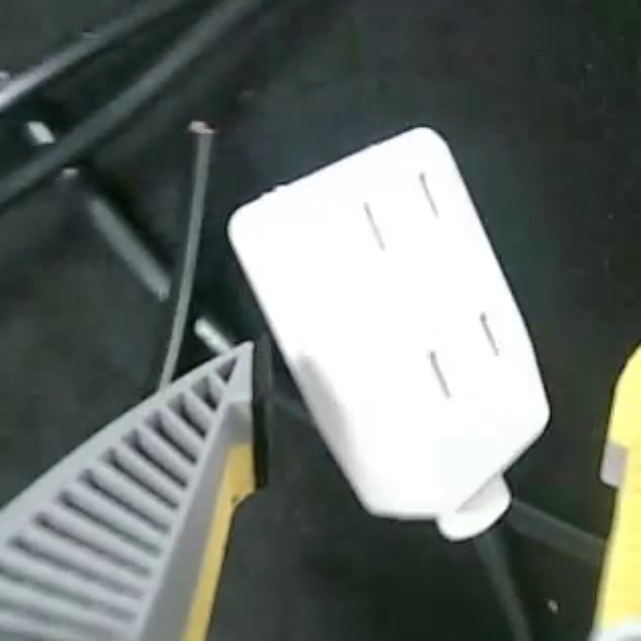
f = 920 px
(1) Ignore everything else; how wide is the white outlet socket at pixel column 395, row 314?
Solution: 1.3 inches.
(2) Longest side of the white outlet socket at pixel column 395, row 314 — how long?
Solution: 2.3 inches.
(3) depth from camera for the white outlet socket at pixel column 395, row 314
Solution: 5.1 inches.
